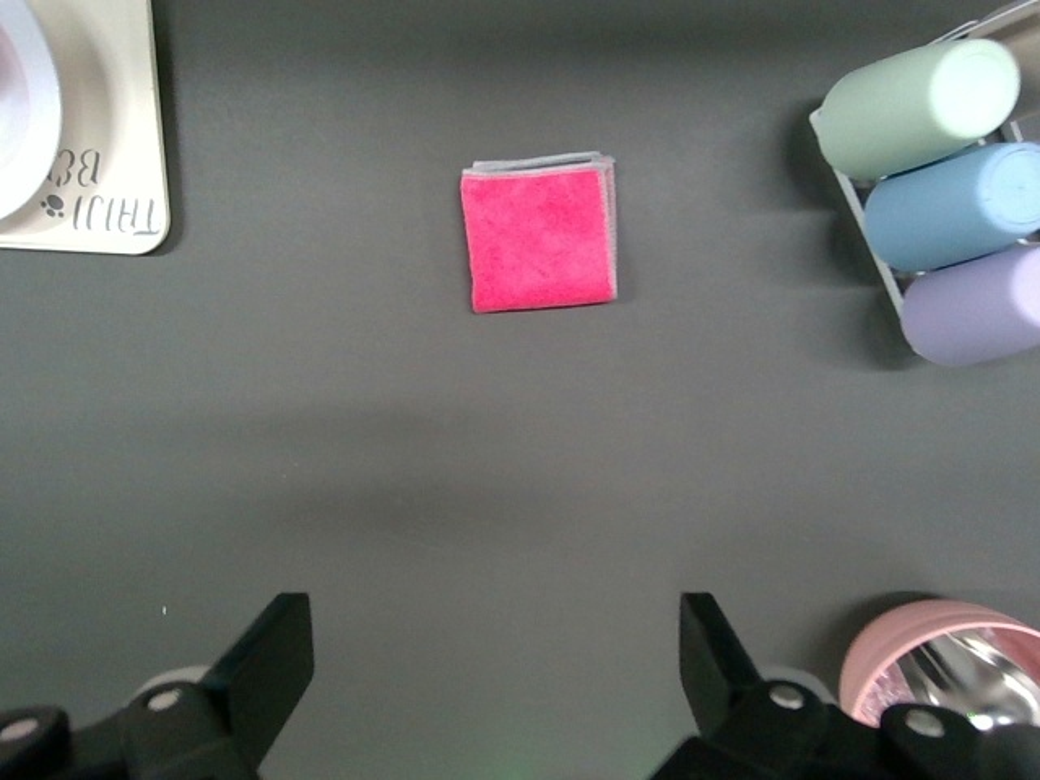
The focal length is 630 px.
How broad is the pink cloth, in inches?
4.8 inches
